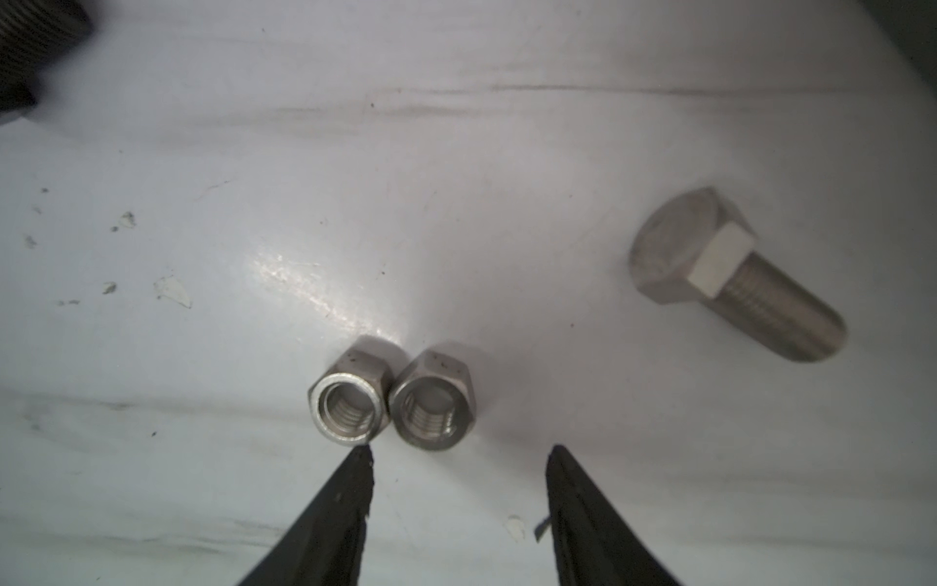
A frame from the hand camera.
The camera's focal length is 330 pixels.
(1) Could you tell me how far apart the shiny silver hexagonal nut at [431, 399] and the silver bolt at [694, 259] really are?
Solution: 78 mm
(2) Grasp planning: width of the shiny silver hexagonal nut at [431, 399]?
Solution: 26 mm
(3) Is it the silver bolt at [694, 259] or the shiny silver hexagonal nut at [431, 399] that's farther from the camera?
Solution: the shiny silver hexagonal nut
